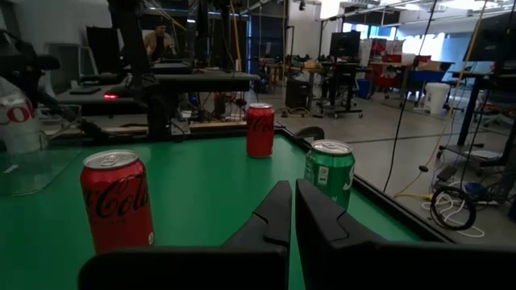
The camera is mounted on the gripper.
To separate the red can at (114, 176) from the green can at (330, 159) by inserting the gripper between them, on which side of the green can at (330, 159) does it enter in the image, right or left?
Answer: left
Which sideways nudge to the green can at (330, 159) is the risky one with the red can at (114, 176) nearby, right or left from the camera's view?
Answer: left
